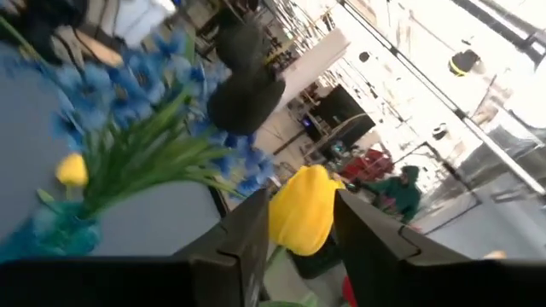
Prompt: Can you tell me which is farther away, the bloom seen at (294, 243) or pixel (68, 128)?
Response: pixel (68, 128)

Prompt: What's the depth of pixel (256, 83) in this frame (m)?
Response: 0.152

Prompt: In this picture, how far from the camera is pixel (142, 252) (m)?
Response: 0.415

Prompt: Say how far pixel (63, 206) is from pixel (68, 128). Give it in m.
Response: 0.143

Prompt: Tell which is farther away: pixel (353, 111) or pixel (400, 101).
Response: pixel (400, 101)

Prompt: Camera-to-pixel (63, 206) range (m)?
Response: 0.264

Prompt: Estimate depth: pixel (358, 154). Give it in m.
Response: 3.472

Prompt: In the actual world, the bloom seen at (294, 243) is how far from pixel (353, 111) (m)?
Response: 3.408

